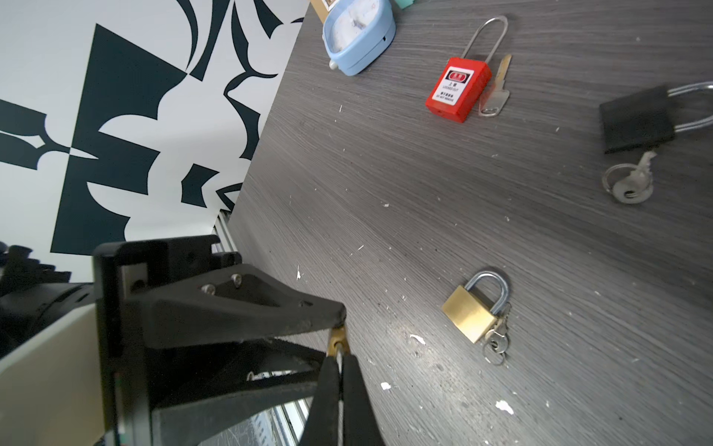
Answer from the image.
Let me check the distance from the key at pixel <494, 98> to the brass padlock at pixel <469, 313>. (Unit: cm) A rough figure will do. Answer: Somewhere around 18 cm.
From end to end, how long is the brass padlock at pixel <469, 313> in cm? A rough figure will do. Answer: 5 cm or so.
